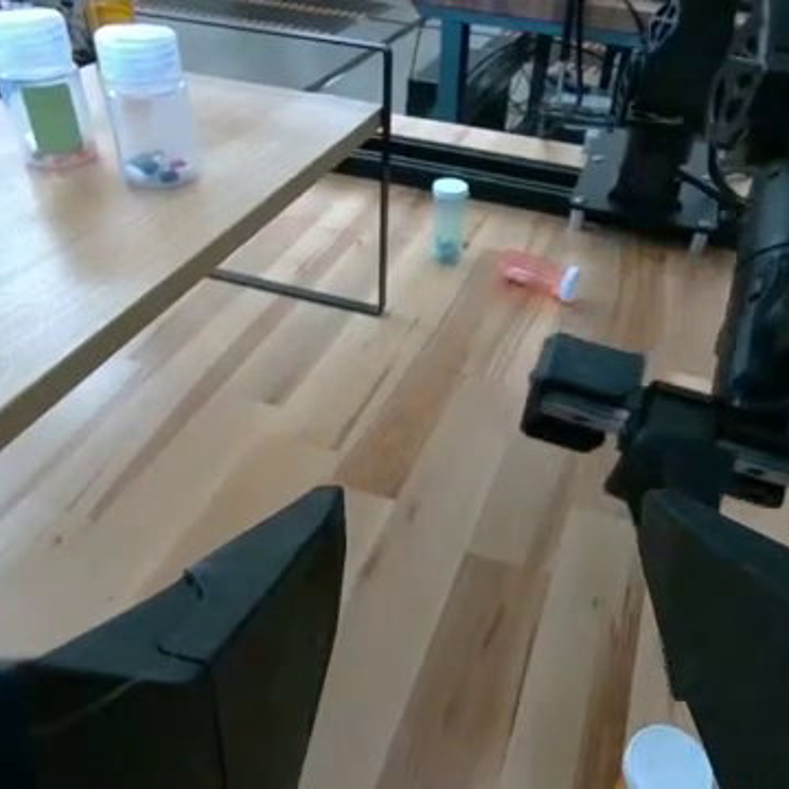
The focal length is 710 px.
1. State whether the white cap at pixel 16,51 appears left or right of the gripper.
left
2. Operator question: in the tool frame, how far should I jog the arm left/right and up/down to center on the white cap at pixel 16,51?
0.188 metres to the left, 0.092 metres up
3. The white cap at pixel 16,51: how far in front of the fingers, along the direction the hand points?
0.227 metres
